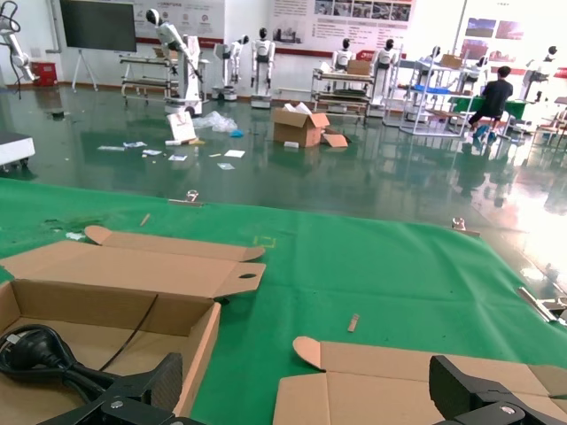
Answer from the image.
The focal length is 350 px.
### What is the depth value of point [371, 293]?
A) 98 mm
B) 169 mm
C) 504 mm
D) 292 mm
C)

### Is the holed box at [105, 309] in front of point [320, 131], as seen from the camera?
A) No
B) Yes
B)

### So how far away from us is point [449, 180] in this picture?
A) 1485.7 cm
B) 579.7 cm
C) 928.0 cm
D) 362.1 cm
D)

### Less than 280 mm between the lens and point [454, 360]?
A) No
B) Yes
A)

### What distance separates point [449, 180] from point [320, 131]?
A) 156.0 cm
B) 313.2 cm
A)

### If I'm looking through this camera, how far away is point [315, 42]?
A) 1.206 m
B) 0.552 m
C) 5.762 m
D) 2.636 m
C)

